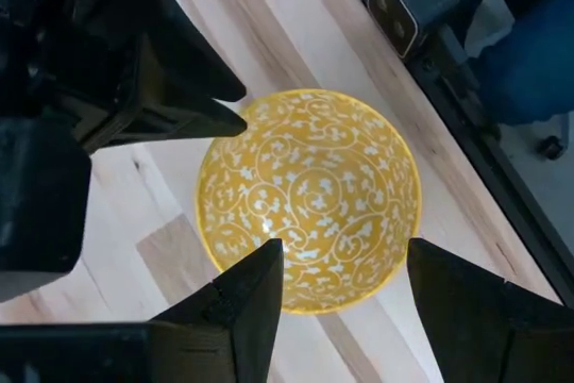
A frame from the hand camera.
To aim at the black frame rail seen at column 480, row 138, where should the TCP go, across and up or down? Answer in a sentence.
Adjust 9.8 centimeters right and 1.4 centimeters up.
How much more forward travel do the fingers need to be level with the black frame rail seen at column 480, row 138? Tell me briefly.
Roughly 12.6 centimeters.
